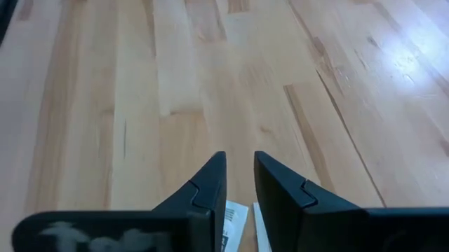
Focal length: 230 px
how much left or right till im lined up with the barcode-printed packet at <236, 213>
[centimeters] Format: JSON Positive means left.
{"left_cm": 0.1}

Along the line the hand is pointing, how far ahead of the fingertips does the barcode-printed packet at <236, 213> lie? [centimeters] Format: JSON
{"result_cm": 5.0}

What up/down adjustment of the end effector, in its own frame, centers it on the barcode-printed packet at <236, 213>? [centimeters] Format: JSON Count down as positive.
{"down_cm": 7.5}

